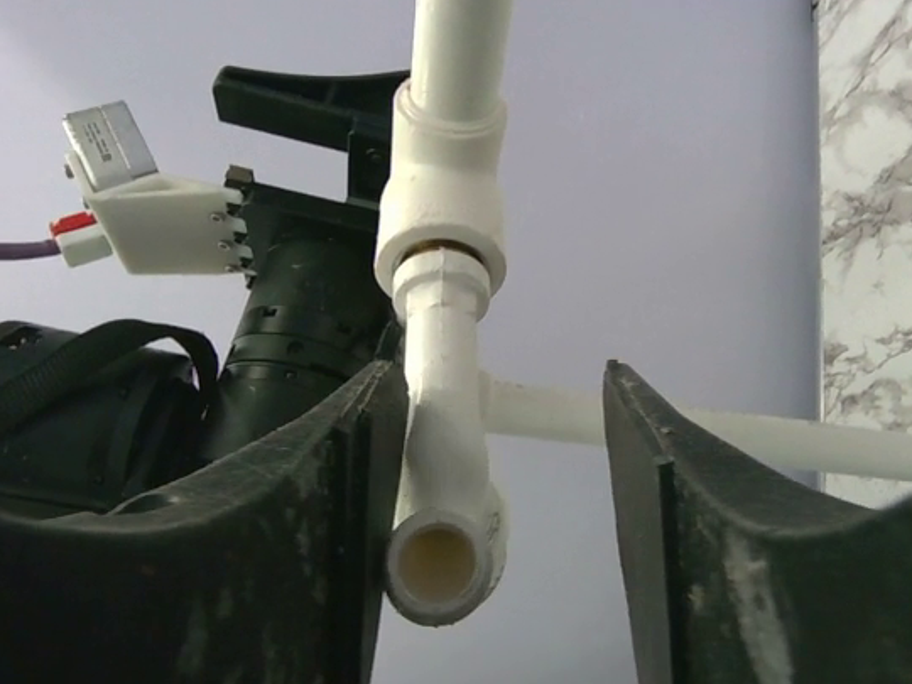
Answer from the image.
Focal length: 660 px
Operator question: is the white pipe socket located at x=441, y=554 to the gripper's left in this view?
yes
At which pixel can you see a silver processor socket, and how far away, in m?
I don't see a silver processor socket.
